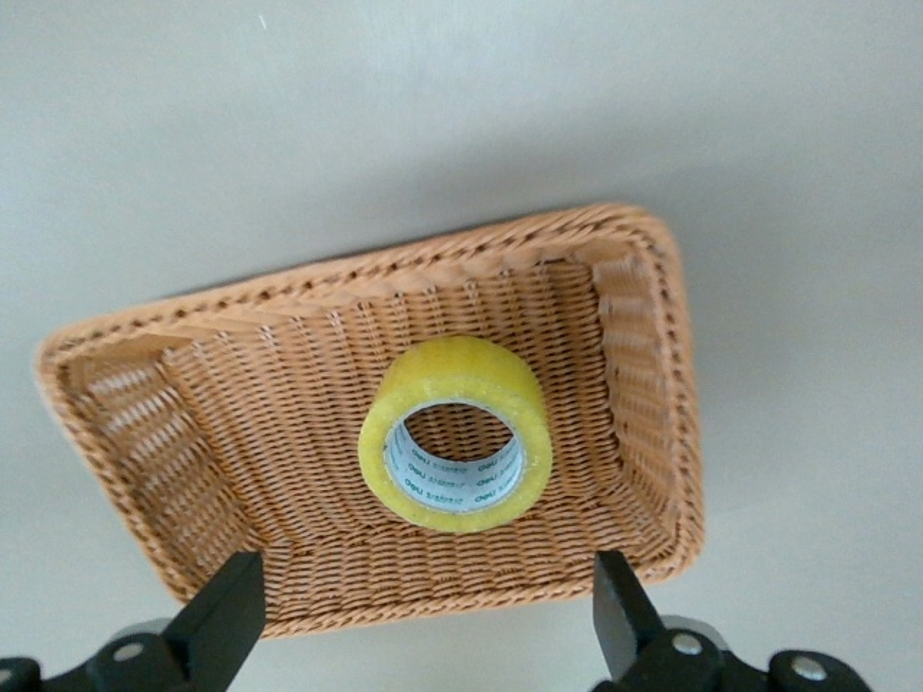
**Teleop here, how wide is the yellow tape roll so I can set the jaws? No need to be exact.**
10 centimeters

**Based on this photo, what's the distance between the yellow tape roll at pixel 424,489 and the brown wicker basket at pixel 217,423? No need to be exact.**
15 centimeters

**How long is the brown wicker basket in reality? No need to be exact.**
34 centimeters

